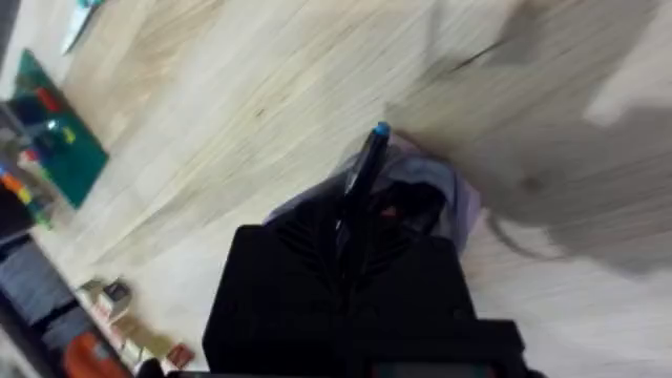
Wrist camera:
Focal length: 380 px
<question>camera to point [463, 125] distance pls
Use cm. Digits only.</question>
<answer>23.9</answer>
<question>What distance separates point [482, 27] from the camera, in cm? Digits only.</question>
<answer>21.0</answer>
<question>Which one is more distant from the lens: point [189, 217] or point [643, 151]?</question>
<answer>point [189, 217]</answer>
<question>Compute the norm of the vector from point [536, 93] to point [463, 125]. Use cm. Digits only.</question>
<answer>4.3</answer>
